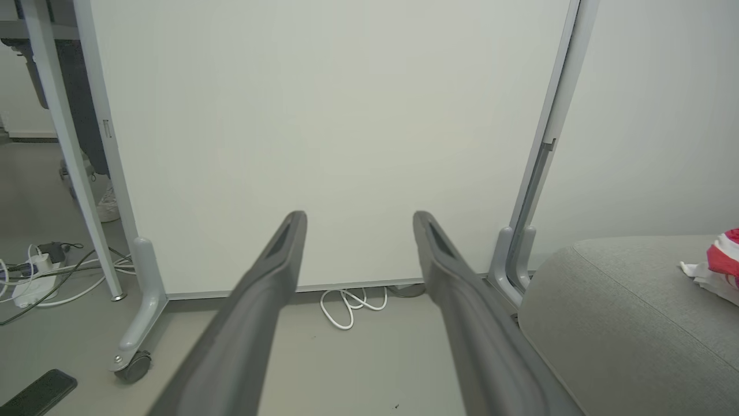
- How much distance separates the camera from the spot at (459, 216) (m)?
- Roughly 0.783 m from the viewpoint.
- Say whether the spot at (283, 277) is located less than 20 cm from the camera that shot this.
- Yes
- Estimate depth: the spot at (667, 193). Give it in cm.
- Maybe 88.8 cm.
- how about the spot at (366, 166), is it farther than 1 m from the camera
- No
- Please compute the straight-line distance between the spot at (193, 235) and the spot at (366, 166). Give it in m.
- Around 0.445 m.
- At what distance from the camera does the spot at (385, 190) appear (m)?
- It's about 0.710 m away.
